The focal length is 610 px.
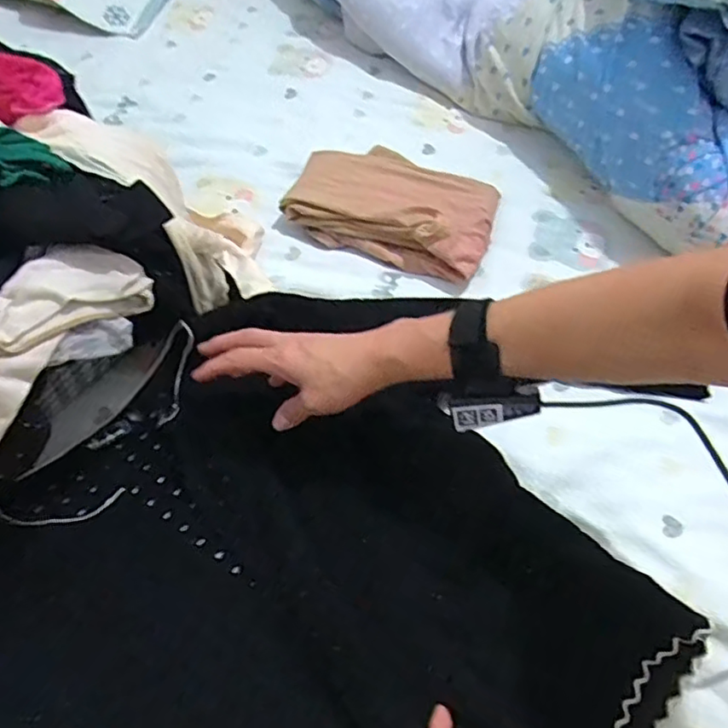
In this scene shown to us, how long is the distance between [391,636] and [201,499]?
20.1cm

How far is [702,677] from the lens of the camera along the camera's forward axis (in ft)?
1.53

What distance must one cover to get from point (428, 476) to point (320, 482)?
9.5 cm

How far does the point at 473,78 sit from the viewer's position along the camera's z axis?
0.86m

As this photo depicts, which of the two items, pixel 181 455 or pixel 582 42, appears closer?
pixel 181 455

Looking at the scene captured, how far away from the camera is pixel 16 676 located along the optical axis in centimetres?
46.0

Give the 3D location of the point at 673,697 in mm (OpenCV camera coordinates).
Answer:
(235, 254, 461)

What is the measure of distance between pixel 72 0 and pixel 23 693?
3.404 ft

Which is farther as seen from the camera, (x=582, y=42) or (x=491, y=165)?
(x=491, y=165)

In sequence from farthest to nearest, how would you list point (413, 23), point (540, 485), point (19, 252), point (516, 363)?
point (413, 23)
point (540, 485)
point (19, 252)
point (516, 363)

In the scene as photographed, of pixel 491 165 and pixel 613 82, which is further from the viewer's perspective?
pixel 491 165

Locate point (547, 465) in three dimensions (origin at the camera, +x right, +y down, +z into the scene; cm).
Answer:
(17.0, 9.4, 56.1)

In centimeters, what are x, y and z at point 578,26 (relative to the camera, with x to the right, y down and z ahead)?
(26.7, -42.0, 75.0)

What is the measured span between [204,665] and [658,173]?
64.1 cm

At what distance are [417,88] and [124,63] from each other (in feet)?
1.52

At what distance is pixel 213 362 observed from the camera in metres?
0.52

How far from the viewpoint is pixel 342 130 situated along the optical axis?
0.88 m

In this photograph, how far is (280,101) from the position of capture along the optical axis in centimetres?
90.6

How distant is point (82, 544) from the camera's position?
1.703 feet

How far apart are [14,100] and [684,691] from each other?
76.4cm

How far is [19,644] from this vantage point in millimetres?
469

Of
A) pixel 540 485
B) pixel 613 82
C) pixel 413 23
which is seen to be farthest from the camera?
pixel 413 23

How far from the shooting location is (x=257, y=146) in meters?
0.85
